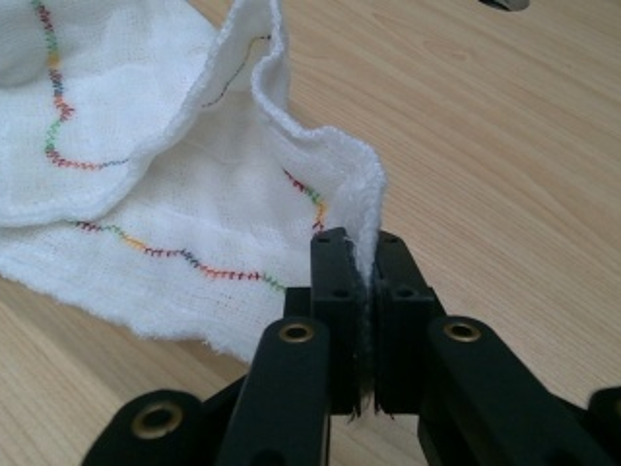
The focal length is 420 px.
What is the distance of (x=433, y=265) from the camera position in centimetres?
17.8

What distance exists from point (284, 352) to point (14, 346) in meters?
0.12

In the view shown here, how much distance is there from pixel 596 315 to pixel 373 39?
193 millimetres

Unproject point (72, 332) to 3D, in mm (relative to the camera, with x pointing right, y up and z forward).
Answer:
(-82, -35, 147)

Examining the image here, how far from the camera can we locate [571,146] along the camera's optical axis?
0.23 meters

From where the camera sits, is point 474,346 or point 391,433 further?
point 391,433

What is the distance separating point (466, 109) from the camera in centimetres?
23.4

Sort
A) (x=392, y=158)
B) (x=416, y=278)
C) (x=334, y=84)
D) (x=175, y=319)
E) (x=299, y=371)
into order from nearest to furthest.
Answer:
(x=299, y=371)
(x=416, y=278)
(x=175, y=319)
(x=392, y=158)
(x=334, y=84)

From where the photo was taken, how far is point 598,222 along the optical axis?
20.2 centimetres

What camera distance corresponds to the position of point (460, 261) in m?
0.18

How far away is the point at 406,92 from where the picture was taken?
0.24 metres

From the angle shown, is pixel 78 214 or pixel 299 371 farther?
pixel 78 214

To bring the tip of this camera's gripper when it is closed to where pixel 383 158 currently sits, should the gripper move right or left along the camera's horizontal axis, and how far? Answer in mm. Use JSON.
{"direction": "right", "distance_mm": 25}

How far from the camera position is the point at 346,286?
8.1 cm

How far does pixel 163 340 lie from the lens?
0.14 meters

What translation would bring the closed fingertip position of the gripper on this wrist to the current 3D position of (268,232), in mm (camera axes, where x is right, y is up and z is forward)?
(-28, 7, 56)

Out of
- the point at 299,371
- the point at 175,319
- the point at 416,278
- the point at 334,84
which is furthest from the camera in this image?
the point at 334,84

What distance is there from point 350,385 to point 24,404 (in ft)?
0.38

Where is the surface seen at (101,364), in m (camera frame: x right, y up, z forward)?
(-0.070, -0.044, 0.142)

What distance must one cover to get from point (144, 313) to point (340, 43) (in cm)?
19.4

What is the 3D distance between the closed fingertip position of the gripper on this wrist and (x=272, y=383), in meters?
0.06

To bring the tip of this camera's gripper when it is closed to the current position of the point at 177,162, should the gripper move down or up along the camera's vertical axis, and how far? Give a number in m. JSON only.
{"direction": "up", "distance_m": 0.035}

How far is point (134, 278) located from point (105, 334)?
21 millimetres

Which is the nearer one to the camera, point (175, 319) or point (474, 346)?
point (474, 346)

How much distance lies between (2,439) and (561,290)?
0.21 meters

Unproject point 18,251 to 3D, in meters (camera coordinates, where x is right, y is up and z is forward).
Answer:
(-0.101, -0.006, 0.147)

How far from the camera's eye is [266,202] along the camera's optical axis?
170 millimetres
